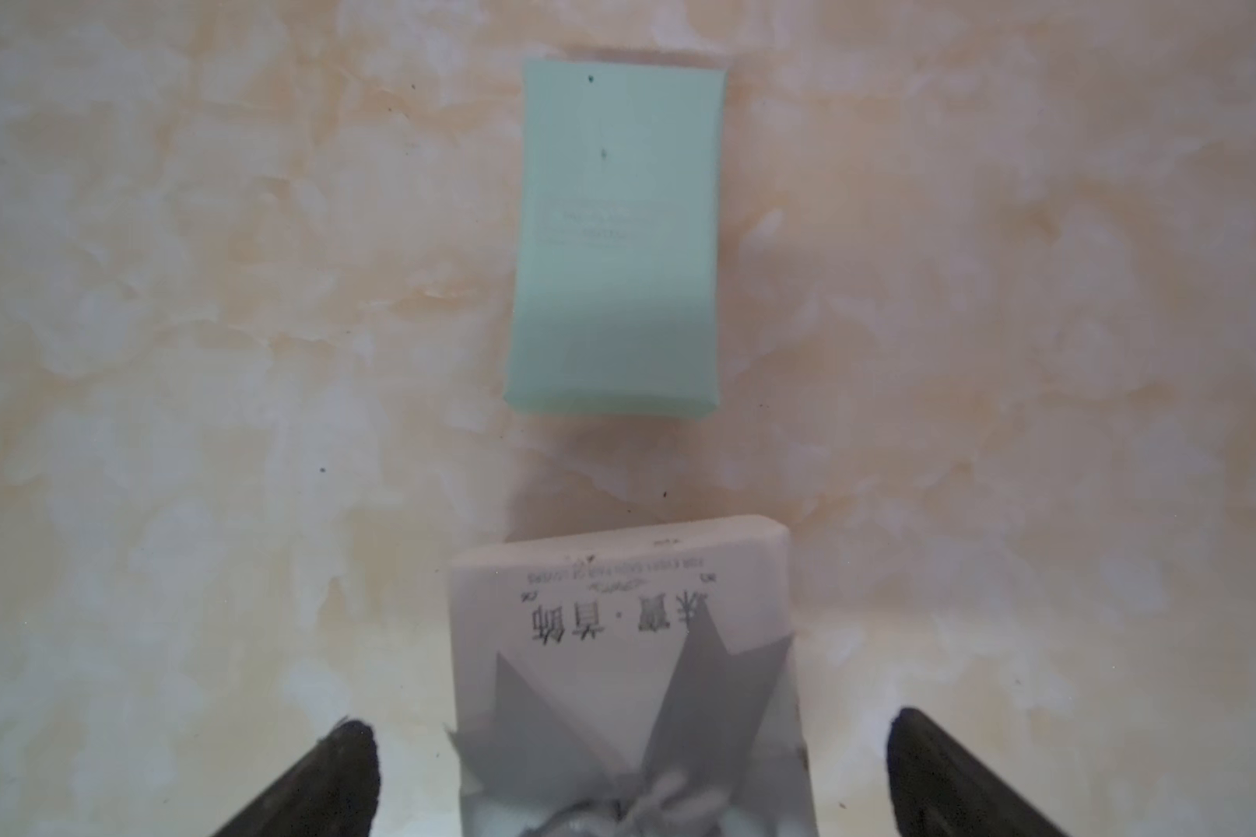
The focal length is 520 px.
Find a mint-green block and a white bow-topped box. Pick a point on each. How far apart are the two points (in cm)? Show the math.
Mint-green block: at (615, 243), depth: about 12.3 cm
White bow-topped box: at (615, 599), depth: about 10.8 cm
Difference in the image plane: about 7.4 cm
Depth difference = 12.3 - 10.8 = 1.5 cm
Straight-line distance = sqrt(difference in the image plane^2 + depth difference^2) = sqrt(7.4^2 + 1.5^2) = 7.6 cm
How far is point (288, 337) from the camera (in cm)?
14.9
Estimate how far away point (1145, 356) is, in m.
0.15
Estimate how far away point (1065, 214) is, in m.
0.16
